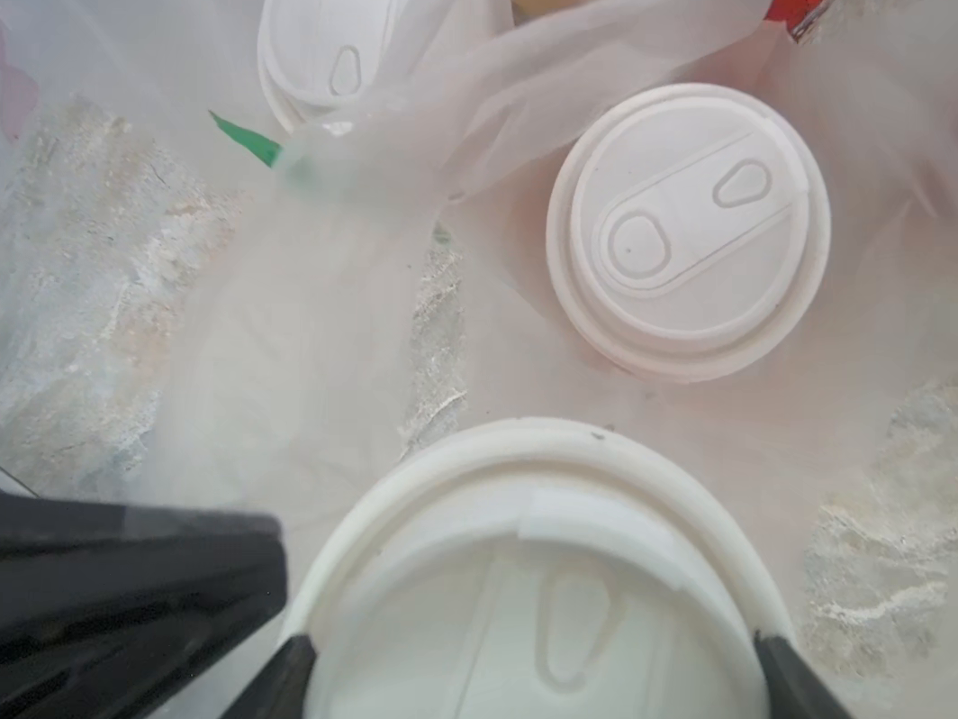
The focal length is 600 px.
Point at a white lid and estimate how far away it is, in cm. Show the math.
Position in the image: (687, 218)
Opposite edges: (547, 232), (828, 232)
Apparent span = 828 - 547 = 281 px
Physical span ≈ 9.3 cm
Distance from the camera = focal length * physical span / apparent span = 600 * 9.3 / 281 = 19.9 cm
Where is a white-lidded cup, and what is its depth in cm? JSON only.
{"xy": [537, 601], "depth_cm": 9.6}
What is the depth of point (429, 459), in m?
0.107
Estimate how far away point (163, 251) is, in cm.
42.7
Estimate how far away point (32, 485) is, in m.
0.424
